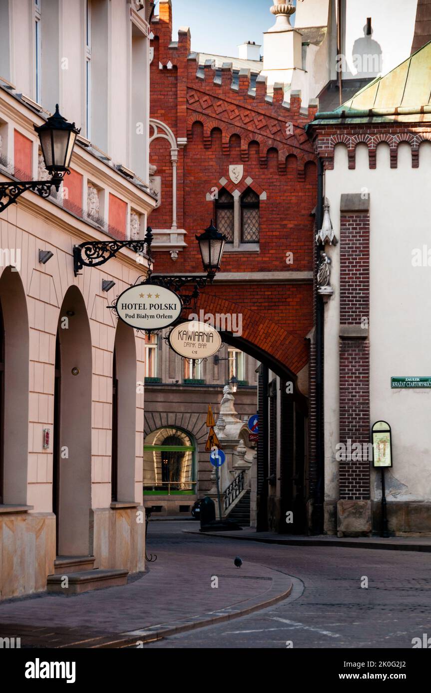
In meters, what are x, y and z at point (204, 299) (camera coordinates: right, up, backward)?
(-0.25, 1.07, -27.38)

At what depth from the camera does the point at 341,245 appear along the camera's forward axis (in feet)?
86.4

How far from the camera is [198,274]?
1089 inches

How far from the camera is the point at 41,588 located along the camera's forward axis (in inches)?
532

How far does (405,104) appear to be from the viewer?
26.8 metres

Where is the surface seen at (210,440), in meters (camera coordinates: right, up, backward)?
(-0.16, -2.94, -37.53)

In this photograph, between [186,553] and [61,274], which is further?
[186,553]

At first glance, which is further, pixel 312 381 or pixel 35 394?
pixel 312 381

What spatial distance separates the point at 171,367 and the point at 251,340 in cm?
2842

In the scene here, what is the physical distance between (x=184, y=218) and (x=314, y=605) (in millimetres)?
15862

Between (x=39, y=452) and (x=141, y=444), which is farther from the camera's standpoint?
(x=141, y=444)

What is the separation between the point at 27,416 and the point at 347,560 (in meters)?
8.55

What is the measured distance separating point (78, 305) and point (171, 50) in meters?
14.1

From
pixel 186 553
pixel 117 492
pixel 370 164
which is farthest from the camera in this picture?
pixel 370 164

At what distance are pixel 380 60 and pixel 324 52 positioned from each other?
10.2ft

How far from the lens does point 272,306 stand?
2728 cm

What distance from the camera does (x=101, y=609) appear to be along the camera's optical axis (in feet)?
38.8

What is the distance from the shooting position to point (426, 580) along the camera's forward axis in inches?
632

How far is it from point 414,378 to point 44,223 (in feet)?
45.3

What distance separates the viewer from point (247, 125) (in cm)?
2781

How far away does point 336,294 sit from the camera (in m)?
26.4

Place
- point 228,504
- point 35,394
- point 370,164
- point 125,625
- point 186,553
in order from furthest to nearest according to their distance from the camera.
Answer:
point 228,504
point 370,164
point 186,553
point 35,394
point 125,625

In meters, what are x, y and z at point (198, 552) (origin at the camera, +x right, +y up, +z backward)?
(-0.33, -3.97, -23.19)
